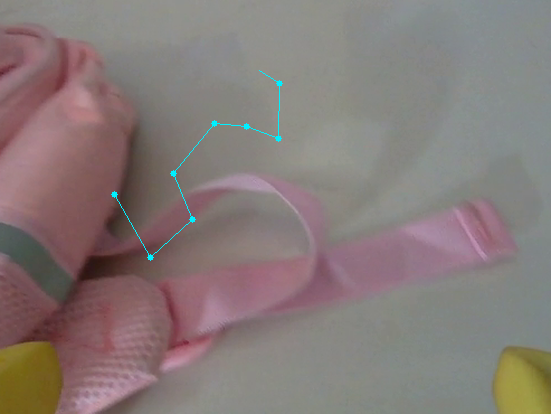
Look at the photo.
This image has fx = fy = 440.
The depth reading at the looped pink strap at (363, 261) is 7.0 inches.
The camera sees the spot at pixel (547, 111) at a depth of 8.0 inches.
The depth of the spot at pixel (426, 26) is 9.9 inches.
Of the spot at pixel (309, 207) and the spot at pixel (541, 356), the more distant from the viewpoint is the spot at pixel (309, 207).
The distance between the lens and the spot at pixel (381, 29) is 10.1 inches.
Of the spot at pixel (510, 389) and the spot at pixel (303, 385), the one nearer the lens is the spot at pixel (510, 389).
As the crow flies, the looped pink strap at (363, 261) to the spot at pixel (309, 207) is 1.3 inches.
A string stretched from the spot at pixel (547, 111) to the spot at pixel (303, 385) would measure 6.5 inches.
